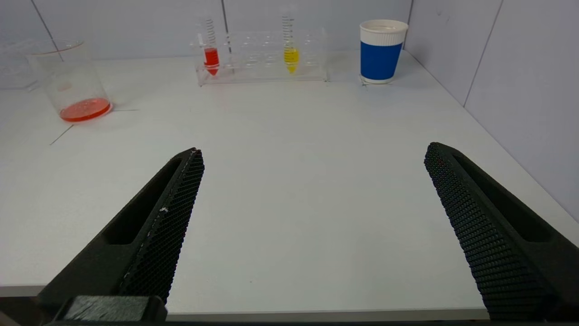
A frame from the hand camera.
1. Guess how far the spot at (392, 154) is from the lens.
~36.0 cm
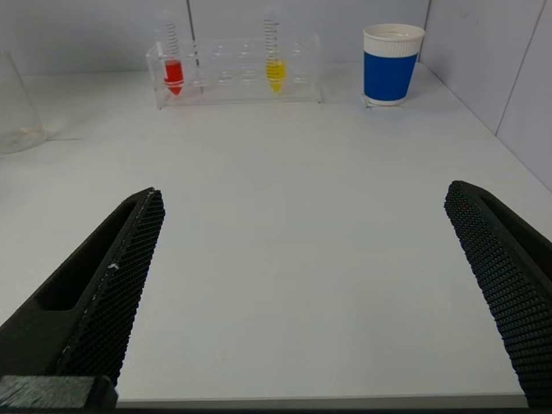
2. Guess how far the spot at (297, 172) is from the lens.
~39.6 cm
